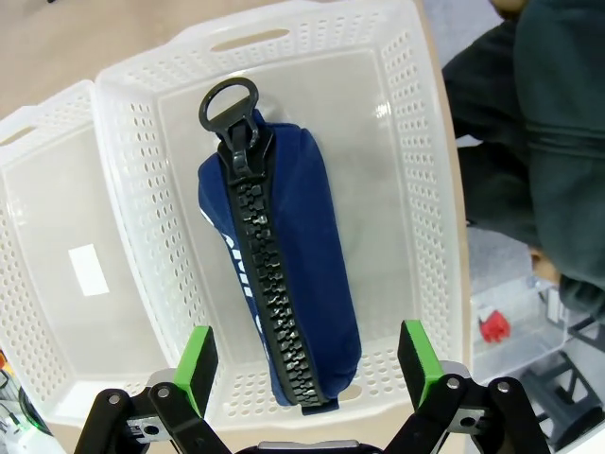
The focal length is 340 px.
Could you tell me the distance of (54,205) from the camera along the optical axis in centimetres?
27.3

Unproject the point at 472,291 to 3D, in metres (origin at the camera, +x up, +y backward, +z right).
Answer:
(-0.236, -1.278, 0.678)

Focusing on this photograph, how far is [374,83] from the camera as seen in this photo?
0.250m

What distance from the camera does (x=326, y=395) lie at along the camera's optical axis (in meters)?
0.224

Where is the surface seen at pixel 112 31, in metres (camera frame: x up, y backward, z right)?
(0.181, -0.234, -0.173)

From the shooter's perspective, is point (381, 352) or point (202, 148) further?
point (381, 352)

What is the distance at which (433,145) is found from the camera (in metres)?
0.200

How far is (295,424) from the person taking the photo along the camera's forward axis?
24.3 centimetres

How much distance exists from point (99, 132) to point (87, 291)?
184 mm

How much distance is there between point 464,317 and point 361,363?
10.9 cm

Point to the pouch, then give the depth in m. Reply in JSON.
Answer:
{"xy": [285, 273], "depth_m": 0.197}

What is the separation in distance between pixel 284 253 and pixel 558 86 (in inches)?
10.79

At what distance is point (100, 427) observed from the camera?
0.071 metres

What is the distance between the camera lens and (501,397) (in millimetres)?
77

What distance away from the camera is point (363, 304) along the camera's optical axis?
0.968ft

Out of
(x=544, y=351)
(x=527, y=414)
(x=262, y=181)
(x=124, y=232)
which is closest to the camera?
(x=527, y=414)

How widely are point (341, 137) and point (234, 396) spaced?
0.778 ft
